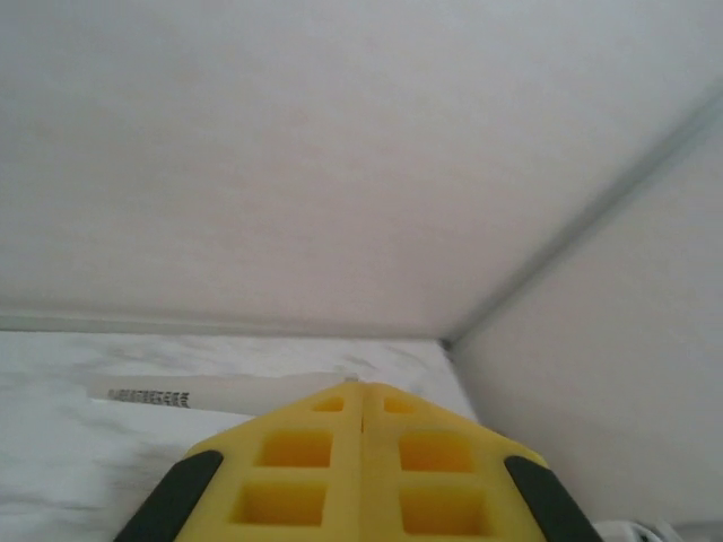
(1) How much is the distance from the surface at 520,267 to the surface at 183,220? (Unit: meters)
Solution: Looks like 0.692 m.
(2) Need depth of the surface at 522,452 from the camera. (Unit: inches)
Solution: 2.5 in or so.
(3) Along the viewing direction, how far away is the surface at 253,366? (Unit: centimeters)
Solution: Depth: 73.2 cm.
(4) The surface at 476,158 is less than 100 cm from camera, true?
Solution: Yes.
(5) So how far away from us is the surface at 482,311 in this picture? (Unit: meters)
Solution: I'd say 1.029 m.
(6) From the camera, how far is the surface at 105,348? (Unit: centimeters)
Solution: The surface at 105,348 sits about 62.1 cm away.
